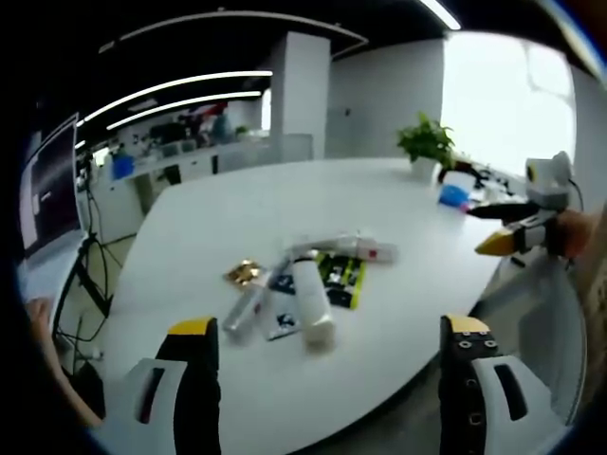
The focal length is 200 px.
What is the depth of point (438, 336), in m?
0.227
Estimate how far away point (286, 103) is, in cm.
225.8
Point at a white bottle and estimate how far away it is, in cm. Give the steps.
Position in the image: (313, 302)
Edge pixels: (298, 302), (327, 297)
Apparent span = √((327 − 298)² + (302 − 297)²) = 29 px
True span ≈ 3.8 cm
Depth = focal length × true span / apparent span = 200 × 3.8 / 29 = 26.2 cm
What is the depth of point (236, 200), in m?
0.643
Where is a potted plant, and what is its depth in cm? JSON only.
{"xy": [427, 142], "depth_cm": 88.4}
